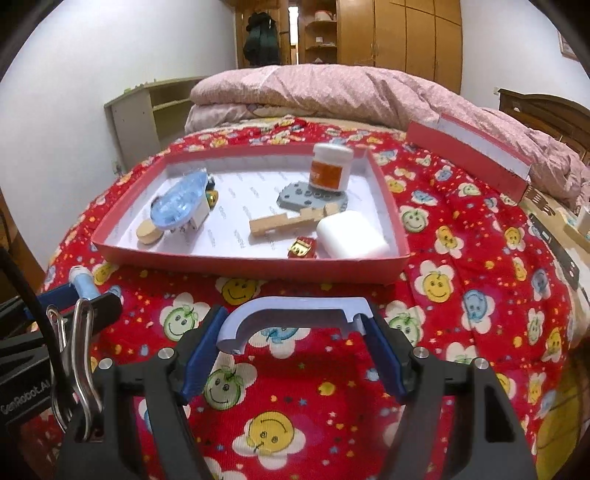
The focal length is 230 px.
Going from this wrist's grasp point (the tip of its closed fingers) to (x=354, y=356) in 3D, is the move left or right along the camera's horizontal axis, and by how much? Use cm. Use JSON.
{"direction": "right", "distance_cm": 3.6}

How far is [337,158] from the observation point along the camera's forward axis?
20.0 cm

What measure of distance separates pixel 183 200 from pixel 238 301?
0.314 ft

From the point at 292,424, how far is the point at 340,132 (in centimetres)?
50.8

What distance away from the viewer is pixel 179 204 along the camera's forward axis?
0.17 meters

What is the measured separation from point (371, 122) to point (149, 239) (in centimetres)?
70.8

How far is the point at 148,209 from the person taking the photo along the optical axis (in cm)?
23.1

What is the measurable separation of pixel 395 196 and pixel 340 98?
0.55 meters

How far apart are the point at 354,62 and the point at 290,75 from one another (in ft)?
7.00

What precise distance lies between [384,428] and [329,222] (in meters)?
0.15

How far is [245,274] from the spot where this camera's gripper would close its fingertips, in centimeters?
5.0

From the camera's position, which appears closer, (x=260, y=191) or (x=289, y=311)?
(x=289, y=311)

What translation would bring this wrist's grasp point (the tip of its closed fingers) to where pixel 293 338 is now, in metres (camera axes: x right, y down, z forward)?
(-0.003, 0.021, 0.009)

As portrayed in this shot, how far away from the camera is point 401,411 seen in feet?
0.33

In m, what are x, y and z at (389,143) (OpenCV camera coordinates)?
(0.191, -0.214, 0.400)

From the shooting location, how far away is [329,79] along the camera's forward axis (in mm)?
615

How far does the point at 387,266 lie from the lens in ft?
0.46

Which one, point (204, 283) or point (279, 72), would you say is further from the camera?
point (279, 72)

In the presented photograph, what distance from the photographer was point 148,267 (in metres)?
0.18

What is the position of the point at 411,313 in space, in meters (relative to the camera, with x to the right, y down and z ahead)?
(0.083, 0.047, 0.144)

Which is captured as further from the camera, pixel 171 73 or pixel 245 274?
pixel 171 73

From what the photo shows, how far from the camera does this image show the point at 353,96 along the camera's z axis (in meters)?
0.59

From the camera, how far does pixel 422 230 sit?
193mm

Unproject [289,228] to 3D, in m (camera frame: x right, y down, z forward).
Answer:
(-0.005, -0.016, 0.187)

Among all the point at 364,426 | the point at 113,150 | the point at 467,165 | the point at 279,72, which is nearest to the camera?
the point at 364,426

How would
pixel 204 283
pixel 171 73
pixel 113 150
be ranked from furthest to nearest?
pixel 171 73 → pixel 113 150 → pixel 204 283

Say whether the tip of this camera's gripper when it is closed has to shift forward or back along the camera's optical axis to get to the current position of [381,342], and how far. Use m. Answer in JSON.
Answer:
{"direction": "back", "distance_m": 0.049}
